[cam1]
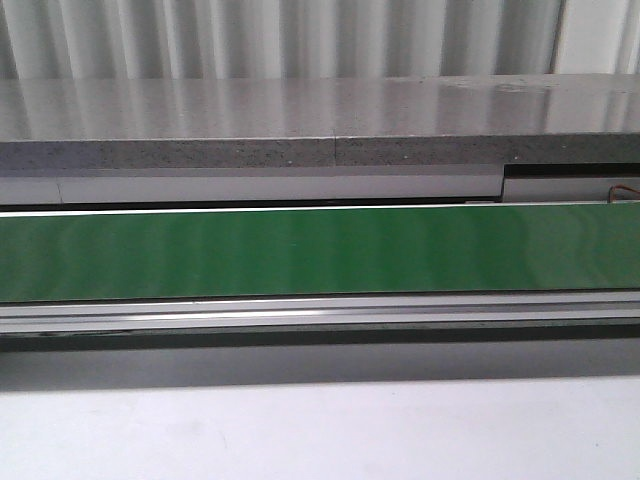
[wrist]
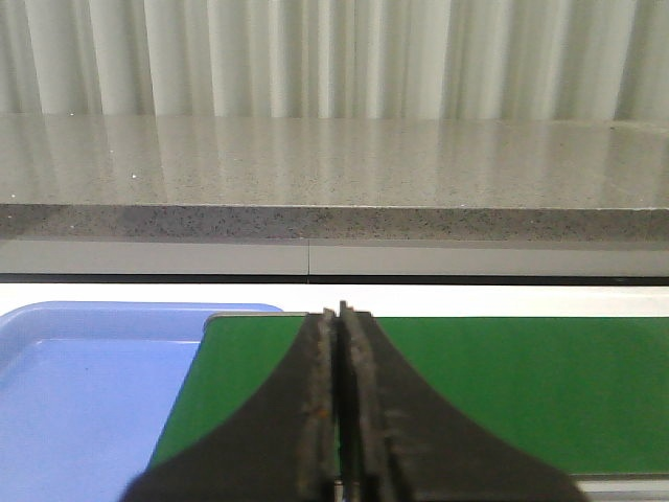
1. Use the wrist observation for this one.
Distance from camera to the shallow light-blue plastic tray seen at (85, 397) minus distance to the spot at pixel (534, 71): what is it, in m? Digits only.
-0.637
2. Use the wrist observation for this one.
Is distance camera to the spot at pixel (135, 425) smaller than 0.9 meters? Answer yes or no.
yes
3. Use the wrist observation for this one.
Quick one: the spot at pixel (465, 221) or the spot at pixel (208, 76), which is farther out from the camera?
spot at pixel (208, 76)
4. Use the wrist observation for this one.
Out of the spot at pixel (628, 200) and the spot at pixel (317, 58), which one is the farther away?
spot at pixel (317, 58)
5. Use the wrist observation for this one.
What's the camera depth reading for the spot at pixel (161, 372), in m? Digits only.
0.434
